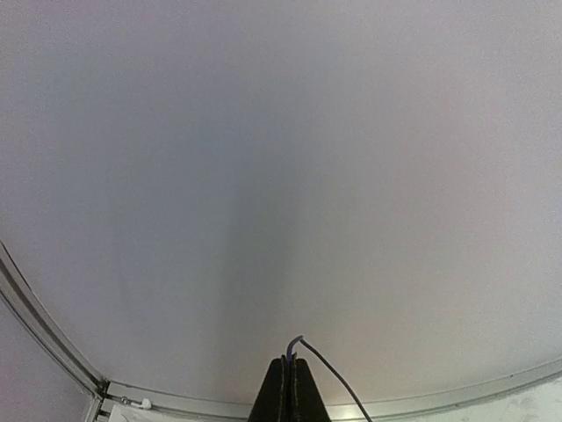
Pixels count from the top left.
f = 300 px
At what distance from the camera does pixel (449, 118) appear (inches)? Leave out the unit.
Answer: 5.5
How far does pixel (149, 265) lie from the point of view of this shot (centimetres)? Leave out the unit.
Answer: 20.8
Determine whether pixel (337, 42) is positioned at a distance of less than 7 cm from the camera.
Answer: no
